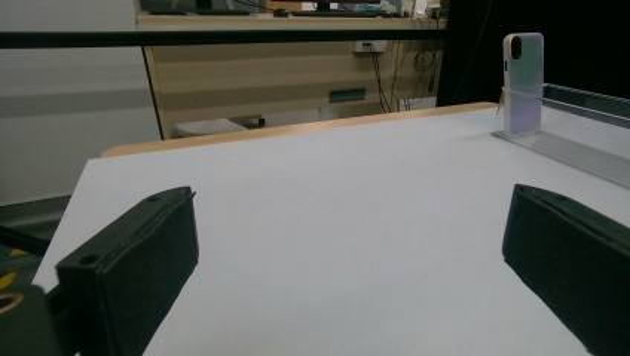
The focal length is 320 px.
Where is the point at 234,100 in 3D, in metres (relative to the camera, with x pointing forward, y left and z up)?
(1.472, 0.372, 0.357)

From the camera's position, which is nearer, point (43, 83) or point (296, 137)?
point (296, 137)

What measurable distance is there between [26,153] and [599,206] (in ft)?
5.391

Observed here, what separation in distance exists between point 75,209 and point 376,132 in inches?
15.46

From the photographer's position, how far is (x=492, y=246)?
263 mm

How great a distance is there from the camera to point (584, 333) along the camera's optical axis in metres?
0.071

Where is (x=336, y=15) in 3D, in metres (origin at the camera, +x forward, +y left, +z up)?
(1.605, -0.105, 0.814)

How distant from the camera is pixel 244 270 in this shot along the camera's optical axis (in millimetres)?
235

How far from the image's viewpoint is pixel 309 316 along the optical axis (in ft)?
0.657

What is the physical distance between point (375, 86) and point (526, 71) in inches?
50.78

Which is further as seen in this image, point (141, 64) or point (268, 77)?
point (268, 77)

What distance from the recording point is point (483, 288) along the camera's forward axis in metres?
0.223

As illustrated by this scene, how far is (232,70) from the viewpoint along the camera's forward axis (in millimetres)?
1410

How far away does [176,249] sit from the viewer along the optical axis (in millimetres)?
81

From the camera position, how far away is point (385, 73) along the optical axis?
1.705 m

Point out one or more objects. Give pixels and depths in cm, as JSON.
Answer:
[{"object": "case", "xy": [525, 82], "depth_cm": 47.2}]

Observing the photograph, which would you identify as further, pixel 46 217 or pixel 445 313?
pixel 46 217

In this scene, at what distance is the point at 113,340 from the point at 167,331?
0.153m
